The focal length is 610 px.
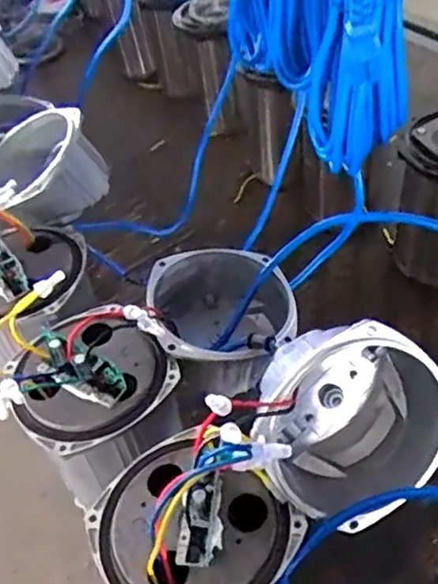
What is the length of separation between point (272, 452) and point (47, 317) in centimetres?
30.0

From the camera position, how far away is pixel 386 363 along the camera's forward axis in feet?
1.541

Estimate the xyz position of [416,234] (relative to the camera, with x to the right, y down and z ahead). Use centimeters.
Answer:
(28.4, -8.2, 87.0)

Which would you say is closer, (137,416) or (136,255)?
(137,416)

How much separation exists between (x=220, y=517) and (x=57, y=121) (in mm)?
480

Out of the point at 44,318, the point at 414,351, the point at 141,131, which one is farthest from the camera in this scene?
the point at 141,131

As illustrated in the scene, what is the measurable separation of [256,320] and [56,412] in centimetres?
22.5

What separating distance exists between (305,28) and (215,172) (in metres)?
0.518

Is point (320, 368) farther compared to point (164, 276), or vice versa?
point (164, 276)

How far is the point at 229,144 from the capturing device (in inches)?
43.45

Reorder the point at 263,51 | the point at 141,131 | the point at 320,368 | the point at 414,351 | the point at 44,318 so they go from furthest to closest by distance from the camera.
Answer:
the point at 141,131 → the point at 263,51 → the point at 44,318 → the point at 320,368 → the point at 414,351

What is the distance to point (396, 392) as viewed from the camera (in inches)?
18.50

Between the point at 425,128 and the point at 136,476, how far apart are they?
55.1 centimetres

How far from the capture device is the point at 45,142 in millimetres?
706

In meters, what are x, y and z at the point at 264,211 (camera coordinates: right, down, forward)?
(0.056, -0.098, 0.744)

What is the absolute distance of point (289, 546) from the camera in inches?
15.77

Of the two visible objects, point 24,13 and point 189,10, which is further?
point 24,13

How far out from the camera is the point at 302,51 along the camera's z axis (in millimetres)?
619

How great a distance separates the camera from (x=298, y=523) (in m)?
0.409

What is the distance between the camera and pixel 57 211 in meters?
0.664

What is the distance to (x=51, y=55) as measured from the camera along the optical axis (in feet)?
4.553

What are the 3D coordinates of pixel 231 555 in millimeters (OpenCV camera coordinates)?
(8, 171, 392)

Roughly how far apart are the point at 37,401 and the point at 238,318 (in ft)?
0.663
